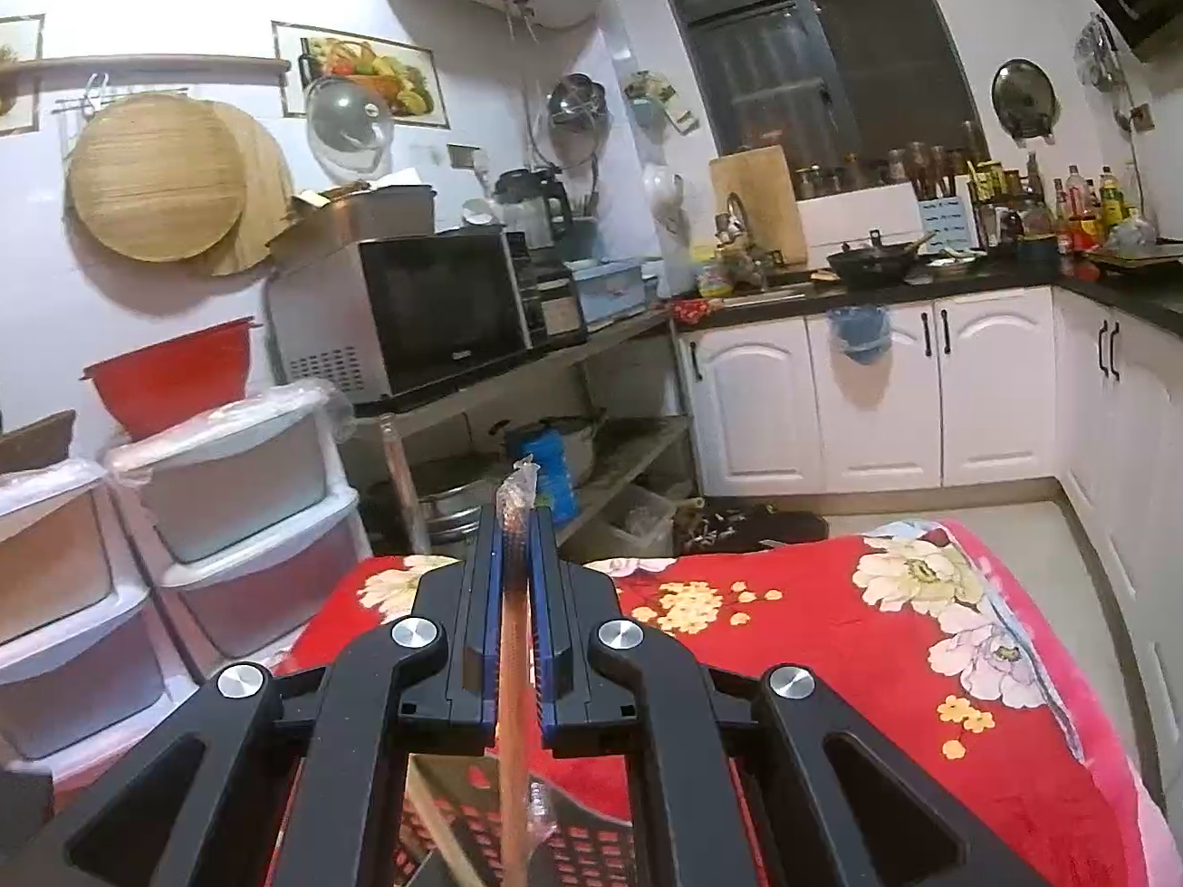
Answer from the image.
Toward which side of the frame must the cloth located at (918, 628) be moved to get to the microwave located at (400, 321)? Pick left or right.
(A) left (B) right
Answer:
(A) left
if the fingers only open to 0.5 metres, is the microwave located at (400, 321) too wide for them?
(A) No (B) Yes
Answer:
(A) No
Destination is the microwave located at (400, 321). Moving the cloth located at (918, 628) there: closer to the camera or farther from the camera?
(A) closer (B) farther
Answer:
(B) farther
